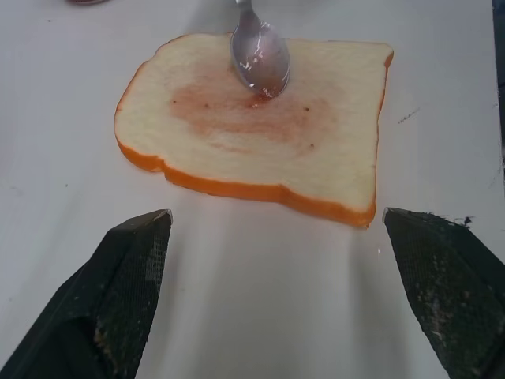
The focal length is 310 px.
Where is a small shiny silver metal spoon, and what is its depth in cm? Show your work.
Position in the image: (259, 55)
Endpoints: (230, 49), (287, 49)
Size in pixels = 287 - 230 = 57 px
Actual size ≈ 3.1 cm
Distance = focal length × actual size / size in pixels = 310 × 3.1 / 57 = 16.9 cm
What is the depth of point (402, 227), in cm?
9.1
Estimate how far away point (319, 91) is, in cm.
15.8
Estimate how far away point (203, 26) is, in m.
0.208
